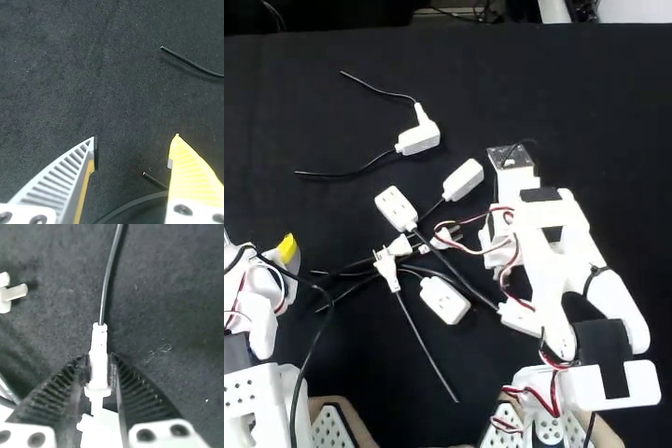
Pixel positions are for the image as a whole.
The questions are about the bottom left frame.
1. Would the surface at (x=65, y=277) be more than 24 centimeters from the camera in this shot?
no
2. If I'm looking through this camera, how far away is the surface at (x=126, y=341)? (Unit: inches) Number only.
4.7
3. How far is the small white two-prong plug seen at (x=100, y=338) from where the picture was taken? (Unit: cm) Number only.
11.5
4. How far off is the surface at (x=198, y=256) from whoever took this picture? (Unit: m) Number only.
0.100
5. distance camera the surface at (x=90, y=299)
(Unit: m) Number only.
0.110
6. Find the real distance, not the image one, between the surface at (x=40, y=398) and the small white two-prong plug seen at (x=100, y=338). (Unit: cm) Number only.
4.3
